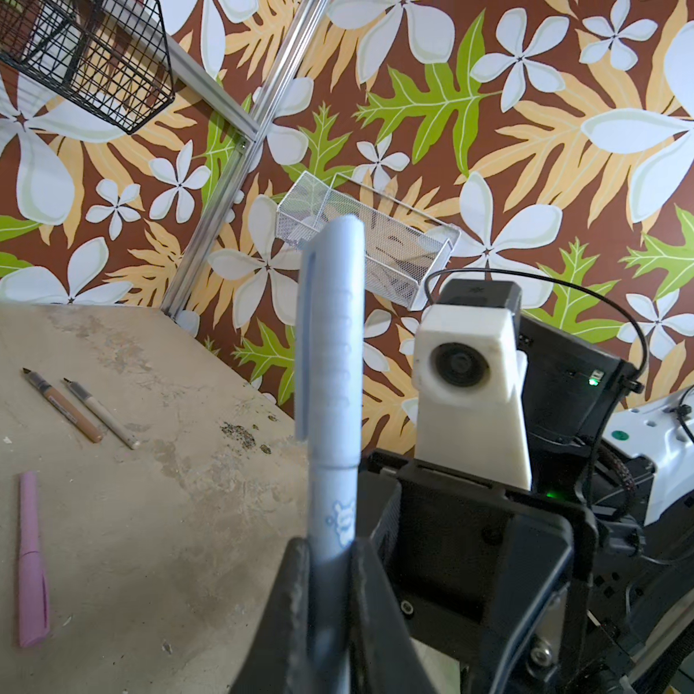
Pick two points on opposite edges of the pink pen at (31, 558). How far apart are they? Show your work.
Actual span: about 13.2 cm
Opposite edges: (29, 471), (34, 645)
Apparent span = sqrt((34 - 29)^2 + (645 - 471)^2) = 174 px
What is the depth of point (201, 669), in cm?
28.5
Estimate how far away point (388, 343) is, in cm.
72.2
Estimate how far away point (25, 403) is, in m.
0.40
